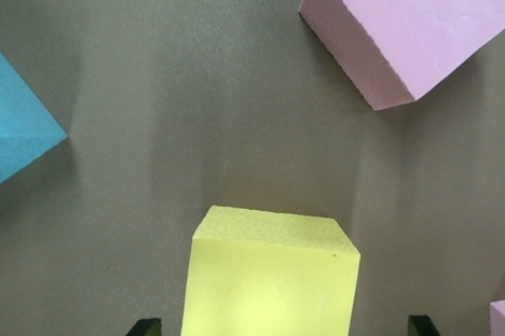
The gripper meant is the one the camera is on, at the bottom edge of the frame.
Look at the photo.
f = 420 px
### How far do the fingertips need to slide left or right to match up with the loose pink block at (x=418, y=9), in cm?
right: 4.7 cm

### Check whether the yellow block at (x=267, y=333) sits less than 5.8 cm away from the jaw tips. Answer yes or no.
yes

